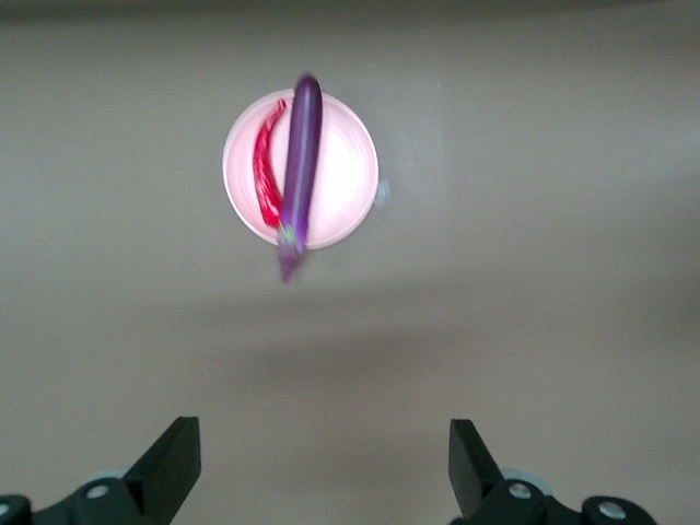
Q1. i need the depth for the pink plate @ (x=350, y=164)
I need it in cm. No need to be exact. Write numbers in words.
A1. fifty-six centimetres

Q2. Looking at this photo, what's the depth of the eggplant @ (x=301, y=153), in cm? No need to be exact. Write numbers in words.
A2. fifty-one centimetres

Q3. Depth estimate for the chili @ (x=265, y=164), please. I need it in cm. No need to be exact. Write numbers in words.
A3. fifty-four centimetres

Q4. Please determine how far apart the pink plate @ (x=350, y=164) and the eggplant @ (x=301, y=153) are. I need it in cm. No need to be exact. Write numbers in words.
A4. eight centimetres

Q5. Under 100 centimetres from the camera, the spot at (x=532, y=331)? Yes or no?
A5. yes

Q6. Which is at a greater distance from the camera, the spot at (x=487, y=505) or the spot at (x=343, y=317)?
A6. the spot at (x=343, y=317)

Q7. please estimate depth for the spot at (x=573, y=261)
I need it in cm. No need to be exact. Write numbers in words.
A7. fifty-nine centimetres

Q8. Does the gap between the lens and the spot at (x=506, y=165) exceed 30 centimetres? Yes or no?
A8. yes

